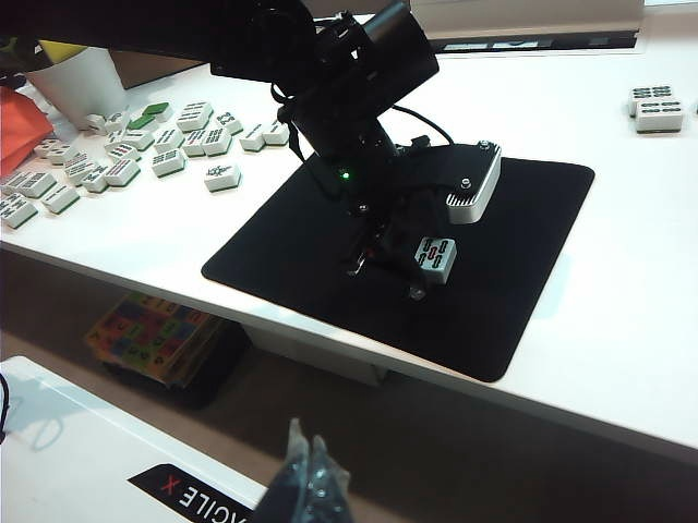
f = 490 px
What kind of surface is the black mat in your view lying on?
It is lying on a smooth white tabletop.
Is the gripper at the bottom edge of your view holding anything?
No, its fingertips don't appear to be holding anything.
Please report the distance between the lens and the white cup near (81,77).
90.6 cm.
What distance separates the spot at pixel (653,82) from the camera?
62.7 cm.
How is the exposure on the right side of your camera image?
It is very bright, with the white surface there looking washed out.
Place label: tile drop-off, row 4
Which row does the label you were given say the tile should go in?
Row 4
